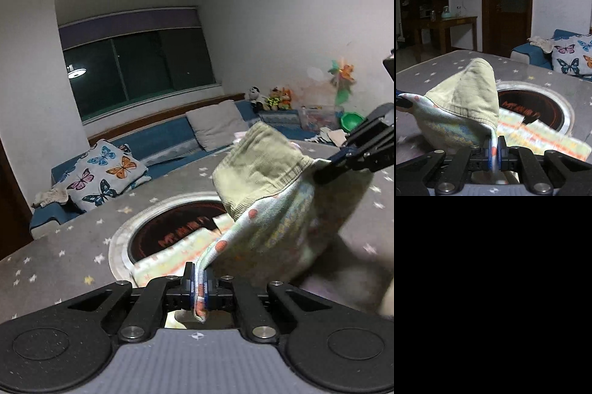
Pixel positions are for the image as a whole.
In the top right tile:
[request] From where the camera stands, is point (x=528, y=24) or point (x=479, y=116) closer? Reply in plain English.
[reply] Comparing point (x=528, y=24) with point (x=479, y=116), the nearer to the camera is point (x=479, y=116).
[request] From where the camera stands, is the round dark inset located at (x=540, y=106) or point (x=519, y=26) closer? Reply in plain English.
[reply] Comparing the round dark inset located at (x=540, y=106) with point (x=519, y=26), the nearer to the camera is the round dark inset located at (x=540, y=106).
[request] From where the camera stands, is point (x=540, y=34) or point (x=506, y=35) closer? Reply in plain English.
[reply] Comparing point (x=540, y=34) with point (x=506, y=35), the nearer to the camera is point (x=540, y=34).
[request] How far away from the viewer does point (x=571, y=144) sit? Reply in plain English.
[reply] From the lens, point (x=571, y=144) is about 0.31 metres away.
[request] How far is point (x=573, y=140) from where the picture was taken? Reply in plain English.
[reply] The camera is separated from point (x=573, y=140) by 0.32 metres.
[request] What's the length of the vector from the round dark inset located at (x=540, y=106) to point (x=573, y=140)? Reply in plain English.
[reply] The direct distance between the round dark inset located at (x=540, y=106) and point (x=573, y=140) works out to 0.17 metres.
